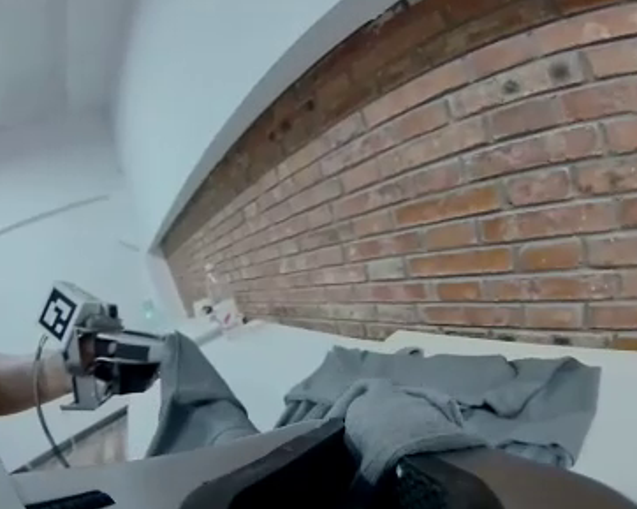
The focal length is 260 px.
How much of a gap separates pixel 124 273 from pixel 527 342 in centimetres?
317.0

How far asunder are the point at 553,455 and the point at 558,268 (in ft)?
1.058

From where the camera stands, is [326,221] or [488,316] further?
[326,221]

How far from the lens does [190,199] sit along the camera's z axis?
59.43 inches

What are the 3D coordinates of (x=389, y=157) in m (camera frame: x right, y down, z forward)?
(0.150, -0.214, 0.557)

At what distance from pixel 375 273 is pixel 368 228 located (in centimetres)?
12.0

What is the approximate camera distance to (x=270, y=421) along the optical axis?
1.419ft

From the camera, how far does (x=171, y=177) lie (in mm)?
1250

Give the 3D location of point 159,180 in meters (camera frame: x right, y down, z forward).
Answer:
(-0.920, -0.442, 1.446)

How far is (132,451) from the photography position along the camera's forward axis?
441 millimetres

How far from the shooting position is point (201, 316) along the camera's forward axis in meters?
1.602

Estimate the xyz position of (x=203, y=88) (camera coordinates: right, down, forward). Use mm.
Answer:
(-379, -542, 792)

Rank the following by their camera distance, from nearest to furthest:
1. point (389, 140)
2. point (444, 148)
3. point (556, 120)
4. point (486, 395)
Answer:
point (486, 395), point (556, 120), point (444, 148), point (389, 140)

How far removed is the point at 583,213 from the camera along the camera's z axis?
1.012 ft

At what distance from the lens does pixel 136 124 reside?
5.234 feet

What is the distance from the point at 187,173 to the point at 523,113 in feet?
3.747

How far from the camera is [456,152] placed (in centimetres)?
44.9

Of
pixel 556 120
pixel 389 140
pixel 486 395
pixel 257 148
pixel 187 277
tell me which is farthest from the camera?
pixel 187 277

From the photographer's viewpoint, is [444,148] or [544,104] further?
[444,148]

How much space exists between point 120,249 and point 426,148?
301.1 centimetres

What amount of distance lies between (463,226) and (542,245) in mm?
152

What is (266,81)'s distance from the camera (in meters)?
0.596

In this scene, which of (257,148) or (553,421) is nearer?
(553,421)
